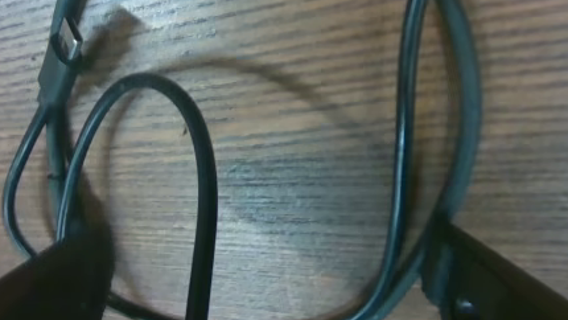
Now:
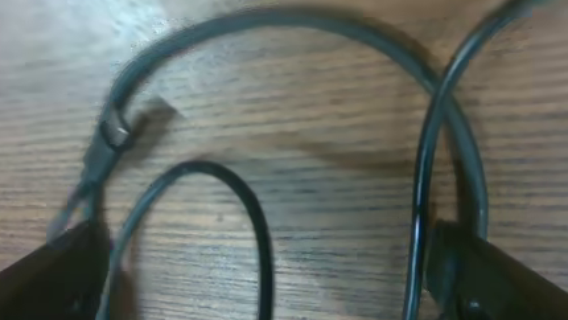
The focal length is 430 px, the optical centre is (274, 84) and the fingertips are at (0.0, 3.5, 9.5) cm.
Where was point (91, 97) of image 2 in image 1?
[34, 6]
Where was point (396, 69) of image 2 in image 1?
out of view
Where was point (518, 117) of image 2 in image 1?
out of view
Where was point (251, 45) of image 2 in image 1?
out of view
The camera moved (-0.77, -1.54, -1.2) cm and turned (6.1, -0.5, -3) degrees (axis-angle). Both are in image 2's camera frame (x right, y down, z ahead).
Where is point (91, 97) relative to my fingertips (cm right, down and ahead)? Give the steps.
In image 1: (34, 6)
Lens distortion: small
Corrected for the turn = (34, 6) rotated by (-6.1, 0.5, 3) degrees = (46, 41)
Disparity in y = 41 - 97 = -56 px
Pixels from centre = 41 - 84 = -43 px
Depth = (focal length × move down - pixels from centre × move ahead) / disparity = (430 × (-1.54) - (-43) × (-1.2)) / (-56) = (-662.2 - 51.6) / (-56) = -713.8 / (-56) = 12.7 cm
Right of the camera = (x - centre x) × depth / focal length = (91 - 274) × 12.7 / 430 = -5.4 cm
Down from the camera = (y - centre y) × depth / focal length = (97 - 84) × 12.7 / 430 = 0.4 cm
Offset = (right, down, depth) - fingertips = (-5.4, 0.4, 12.7) - (0.0, 3.5, 9.5) = (-5.4, -3.1, 3.2) cm
Between the fingers? no
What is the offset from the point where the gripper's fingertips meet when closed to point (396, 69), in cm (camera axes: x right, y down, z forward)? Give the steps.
In image 1: out of view, so can't triangulate
Depth by eye ≈ 9.7 cm
Right of the camera = (x - centre x) × depth / focal length = (396 - 274) × 9.7 / 430 = 2.8 cm
Down from the camera = (y - centre y) × depth / focal length = (69 - 84) × 9.7 / 430 = -0.3 cm
Offset = (right, down, depth) - fingertips = (2.8, -0.3, 9.7) - (0.0, 3.5, 9.5) = (2.8, -3.8, 0.2) cm
Between the fingers? no
